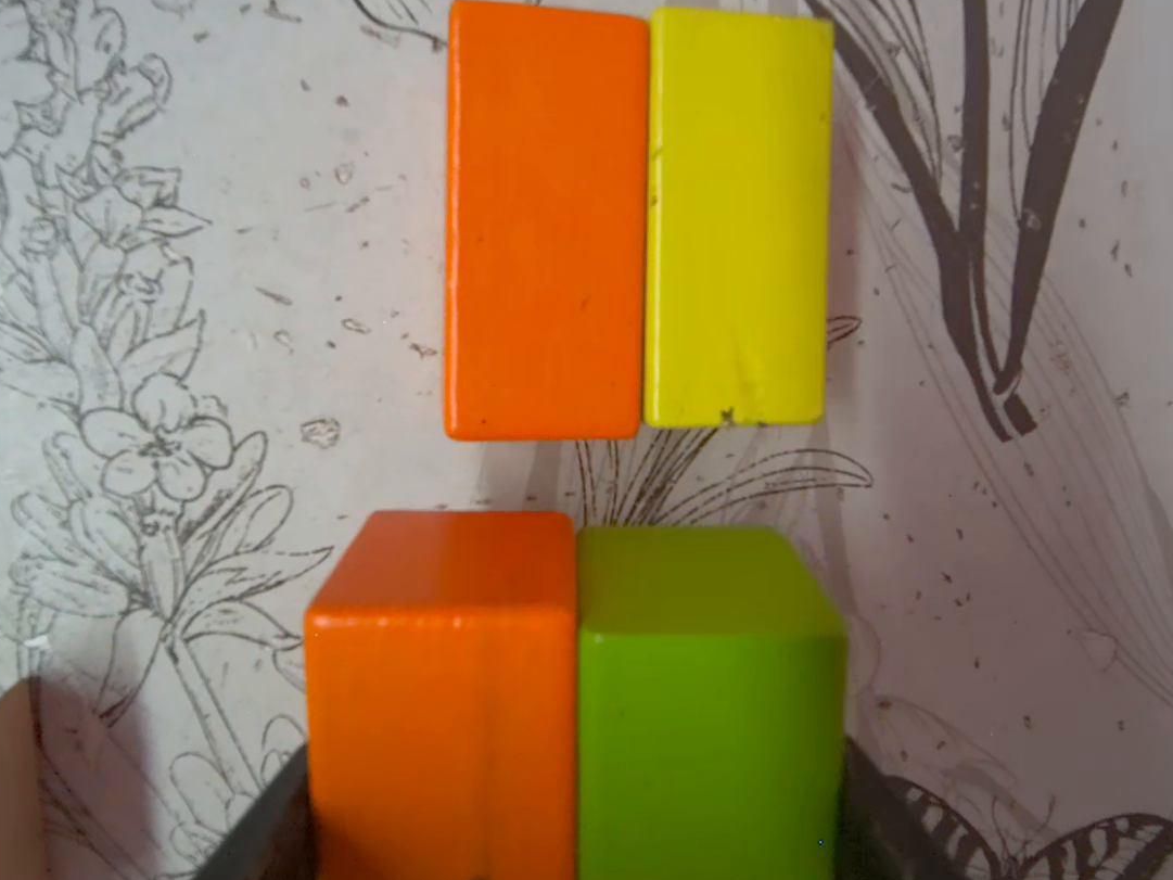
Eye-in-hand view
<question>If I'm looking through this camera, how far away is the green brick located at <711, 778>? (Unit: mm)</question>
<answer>81 mm</answer>
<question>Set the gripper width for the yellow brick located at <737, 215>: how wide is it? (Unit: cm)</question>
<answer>2.9 cm</answer>
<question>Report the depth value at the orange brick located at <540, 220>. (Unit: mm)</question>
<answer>107 mm</answer>
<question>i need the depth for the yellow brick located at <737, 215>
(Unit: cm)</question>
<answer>11.3 cm</answer>
